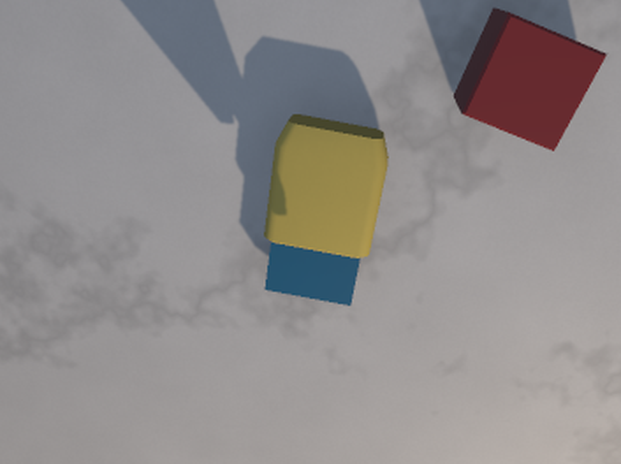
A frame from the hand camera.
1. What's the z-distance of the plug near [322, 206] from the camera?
That's 14.4 centimeters.
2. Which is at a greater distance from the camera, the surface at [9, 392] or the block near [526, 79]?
The surface at [9, 392], I'd say.
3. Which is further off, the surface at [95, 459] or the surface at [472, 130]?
The surface at [95, 459] is farther.
